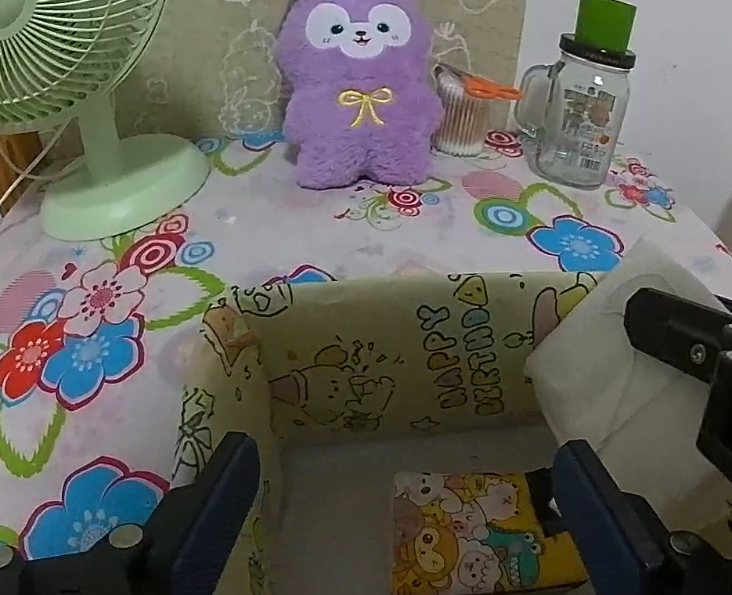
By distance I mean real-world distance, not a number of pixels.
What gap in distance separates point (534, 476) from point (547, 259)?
0.20 metres

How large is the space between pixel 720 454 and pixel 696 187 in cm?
72.7

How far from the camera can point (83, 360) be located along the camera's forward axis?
0.26 m

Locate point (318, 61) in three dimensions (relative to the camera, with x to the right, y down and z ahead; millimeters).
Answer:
(-42, -194, 363)

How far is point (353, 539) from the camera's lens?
0.18 metres

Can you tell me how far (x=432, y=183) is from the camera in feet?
1.35

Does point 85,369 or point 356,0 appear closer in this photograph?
point 85,369

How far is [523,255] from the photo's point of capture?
33.8 centimetres

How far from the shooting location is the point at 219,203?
15.17 inches

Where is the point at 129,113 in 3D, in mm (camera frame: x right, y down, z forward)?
(-264, -204, 460)

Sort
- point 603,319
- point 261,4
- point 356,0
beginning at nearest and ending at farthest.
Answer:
point 603,319 < point 356,0 < point 261,4

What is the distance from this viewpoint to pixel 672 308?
11.0 cm

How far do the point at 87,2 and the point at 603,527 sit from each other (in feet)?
1.10

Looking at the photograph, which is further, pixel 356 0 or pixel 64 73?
pixel 356 0

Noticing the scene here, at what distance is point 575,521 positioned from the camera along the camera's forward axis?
8.4 centimetres

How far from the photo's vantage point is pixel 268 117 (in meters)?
0.49

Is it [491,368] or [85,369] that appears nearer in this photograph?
[491,368]

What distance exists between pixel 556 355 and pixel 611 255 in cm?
22.6

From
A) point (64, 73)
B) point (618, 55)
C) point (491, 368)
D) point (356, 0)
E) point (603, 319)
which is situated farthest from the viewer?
point (356, 0)

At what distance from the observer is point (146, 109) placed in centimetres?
46.2

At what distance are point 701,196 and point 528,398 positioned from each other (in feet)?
2.12

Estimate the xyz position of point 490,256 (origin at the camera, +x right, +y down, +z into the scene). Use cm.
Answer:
(8.9, -3.0, 33.6)

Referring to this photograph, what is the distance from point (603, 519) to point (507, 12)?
511 mm
